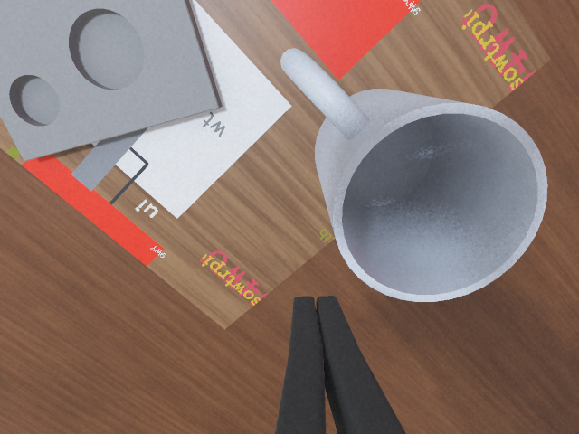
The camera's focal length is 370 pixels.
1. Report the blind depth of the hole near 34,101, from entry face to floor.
0.7 cm
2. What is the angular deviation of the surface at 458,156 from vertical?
0°
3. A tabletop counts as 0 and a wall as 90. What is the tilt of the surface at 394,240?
90°
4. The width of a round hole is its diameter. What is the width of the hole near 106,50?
3.7 cm
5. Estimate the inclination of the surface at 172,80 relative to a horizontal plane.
0°
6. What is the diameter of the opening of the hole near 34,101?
2.5 cm
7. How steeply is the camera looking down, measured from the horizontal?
69°
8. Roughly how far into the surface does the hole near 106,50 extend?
0.7 cm
